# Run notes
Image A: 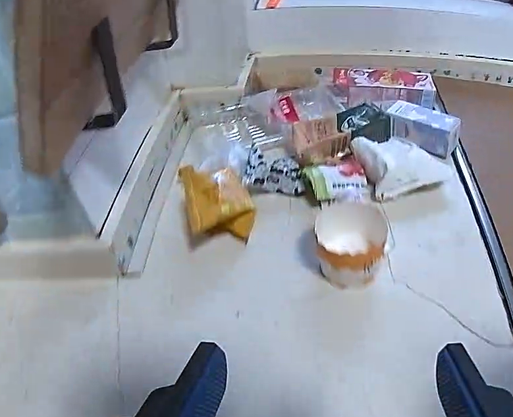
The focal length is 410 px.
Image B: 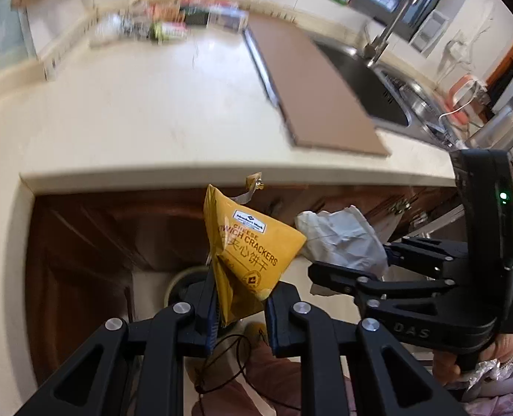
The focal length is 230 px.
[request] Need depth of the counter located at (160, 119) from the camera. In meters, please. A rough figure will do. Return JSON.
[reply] {"answer_m": 0.22}
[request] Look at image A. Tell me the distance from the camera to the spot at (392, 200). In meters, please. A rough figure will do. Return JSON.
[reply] {"answer_m": 0.39}
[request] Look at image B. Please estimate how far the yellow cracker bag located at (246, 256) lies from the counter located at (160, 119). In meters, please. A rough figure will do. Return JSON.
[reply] {"answer_m": 0.20}
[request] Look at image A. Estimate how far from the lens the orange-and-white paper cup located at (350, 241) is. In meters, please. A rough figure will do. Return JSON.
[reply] {"answer_m": 0.34}
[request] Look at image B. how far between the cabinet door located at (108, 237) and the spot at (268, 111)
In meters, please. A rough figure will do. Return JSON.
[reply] {"answer_m": 0.35}
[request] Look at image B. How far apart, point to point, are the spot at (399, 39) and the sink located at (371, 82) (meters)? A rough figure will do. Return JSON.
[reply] {"answer_m": 0.43}
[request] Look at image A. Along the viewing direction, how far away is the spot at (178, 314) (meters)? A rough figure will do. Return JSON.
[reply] {"answer_m": 0.33}
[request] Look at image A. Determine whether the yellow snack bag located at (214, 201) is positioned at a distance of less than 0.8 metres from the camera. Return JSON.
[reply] {"answer": true}
